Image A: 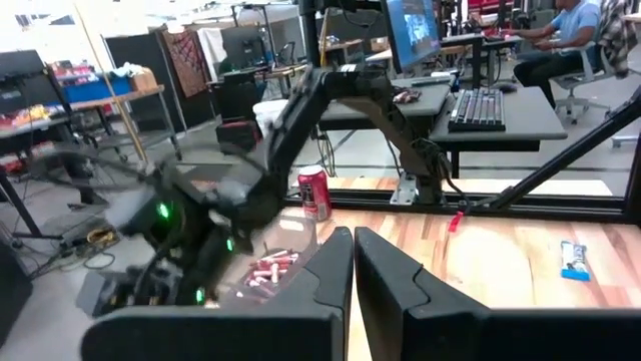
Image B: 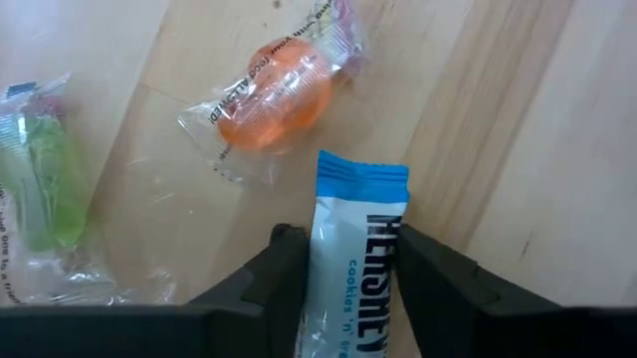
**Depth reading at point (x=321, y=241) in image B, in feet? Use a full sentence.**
The camera's distance to point (x=321, y=241) in image B comes out to 0.3 ft.

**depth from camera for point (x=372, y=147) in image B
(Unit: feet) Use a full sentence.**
The estimated depth of point (x=372, y=147) in image B from the camera is 0.3 ft.

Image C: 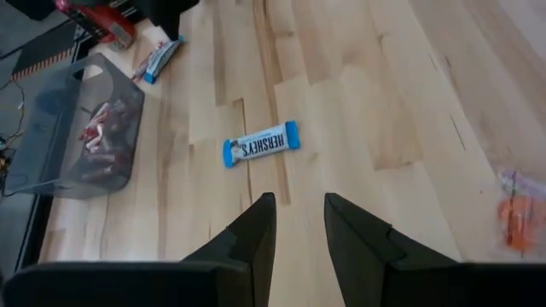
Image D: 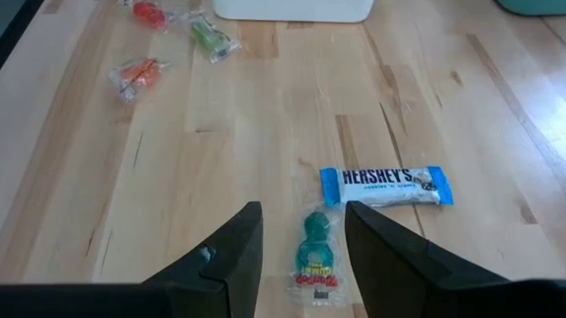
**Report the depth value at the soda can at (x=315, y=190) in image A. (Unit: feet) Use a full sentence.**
The soda can at (x=315, y=190) in image A lies at roughly 2.4 ft from the camera.

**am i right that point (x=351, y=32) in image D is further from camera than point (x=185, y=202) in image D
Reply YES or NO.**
YES

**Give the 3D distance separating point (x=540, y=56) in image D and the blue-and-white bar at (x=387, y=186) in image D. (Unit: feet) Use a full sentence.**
The vector from point (x=540, y=56) in image D to the blue-and-white bar at (x=387, y=186) in image D has a length of 0.8 ft.

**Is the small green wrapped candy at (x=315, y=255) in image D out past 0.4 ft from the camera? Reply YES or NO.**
YES

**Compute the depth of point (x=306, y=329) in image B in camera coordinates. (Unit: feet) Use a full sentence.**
The depth of point (x=306, y=329) in image B is 0.3 ft.

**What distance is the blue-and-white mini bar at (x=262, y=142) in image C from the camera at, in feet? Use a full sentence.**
The blue-and-white mini bar at (x=262, y=142) in image C has a depth from the camera of 1.0 ft.

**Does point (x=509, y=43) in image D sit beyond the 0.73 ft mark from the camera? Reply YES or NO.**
YES

